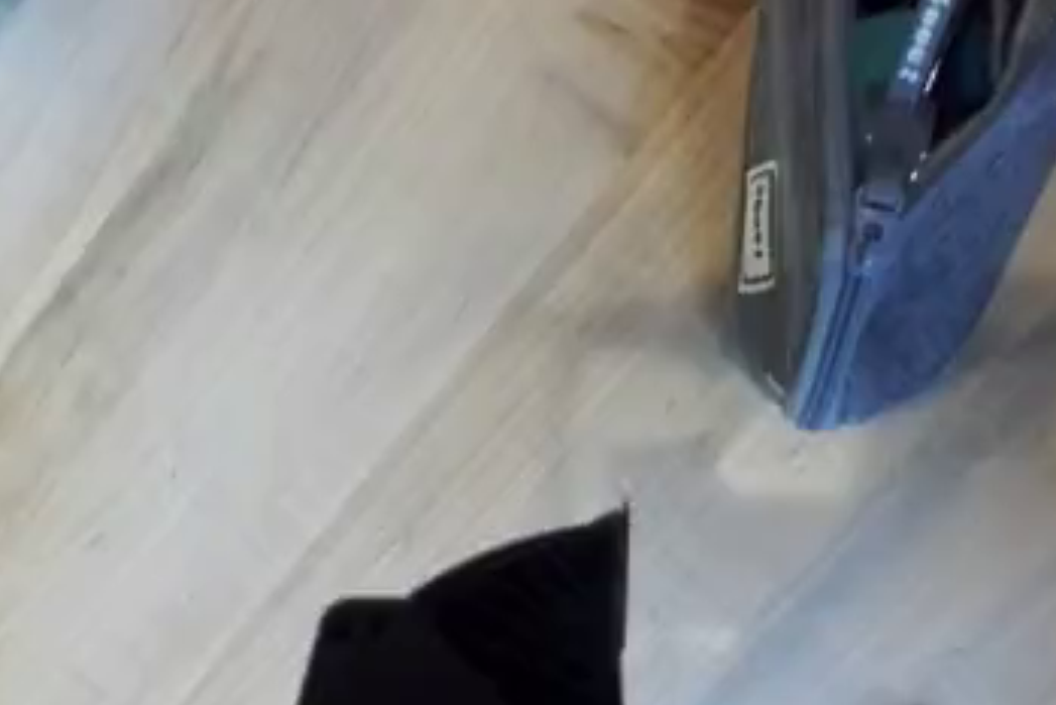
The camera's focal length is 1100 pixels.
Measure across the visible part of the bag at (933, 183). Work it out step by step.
Physical span: about 8.4 cm
Edges: (747, 167), (1039, 193)
Span in the image = sqrt((1039 - 747)^2 + (193 - 167)^2) = 293 px
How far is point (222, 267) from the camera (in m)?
0.405
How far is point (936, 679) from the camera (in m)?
0.378
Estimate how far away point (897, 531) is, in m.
0.374
